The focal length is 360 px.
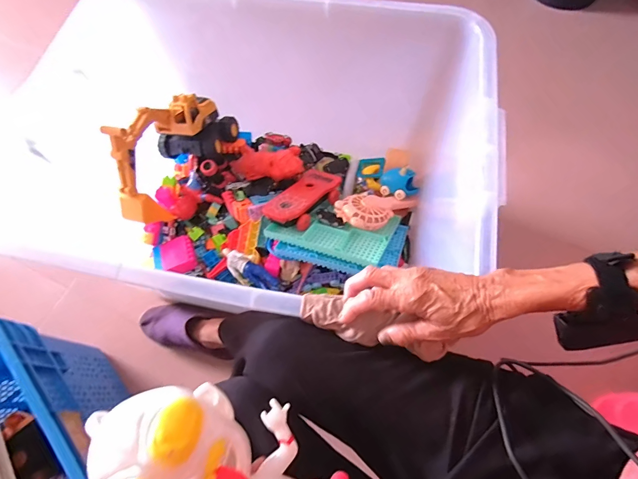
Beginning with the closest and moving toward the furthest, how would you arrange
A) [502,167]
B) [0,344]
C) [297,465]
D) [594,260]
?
[594,260] < [297,465] < [502,167] < [0,344]

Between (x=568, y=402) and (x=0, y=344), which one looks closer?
(x=568, y=402)

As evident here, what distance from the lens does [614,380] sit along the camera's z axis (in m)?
0.796

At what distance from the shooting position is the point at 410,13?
57.8 centimetres

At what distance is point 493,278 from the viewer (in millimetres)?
353

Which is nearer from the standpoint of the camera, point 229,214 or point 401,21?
point 401,21

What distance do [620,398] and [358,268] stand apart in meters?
0.551

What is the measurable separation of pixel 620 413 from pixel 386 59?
0.784 meters

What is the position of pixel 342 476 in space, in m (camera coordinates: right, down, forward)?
(0.019, 0.191, 0.293)

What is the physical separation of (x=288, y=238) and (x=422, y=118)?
15.10 inches

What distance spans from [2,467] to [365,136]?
0.924 m

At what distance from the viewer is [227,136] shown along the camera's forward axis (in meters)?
0.841

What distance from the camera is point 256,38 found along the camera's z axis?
71.5cm

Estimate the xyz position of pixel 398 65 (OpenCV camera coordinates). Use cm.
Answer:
(15.4, -33.8, 70.8)

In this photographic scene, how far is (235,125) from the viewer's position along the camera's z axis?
861 millimetres

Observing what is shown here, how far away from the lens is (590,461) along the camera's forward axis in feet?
1.053

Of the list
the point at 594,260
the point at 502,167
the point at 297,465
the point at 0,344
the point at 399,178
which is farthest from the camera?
the point at 399,178

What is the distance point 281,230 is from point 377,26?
15.99 inches

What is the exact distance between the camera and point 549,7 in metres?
1.238

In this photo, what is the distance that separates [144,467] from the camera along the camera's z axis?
0.237 m

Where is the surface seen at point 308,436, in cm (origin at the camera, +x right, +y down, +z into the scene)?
(-1.1, 21.5, 39.9)

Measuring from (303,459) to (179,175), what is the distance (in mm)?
730

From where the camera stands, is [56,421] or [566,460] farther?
[56,421]
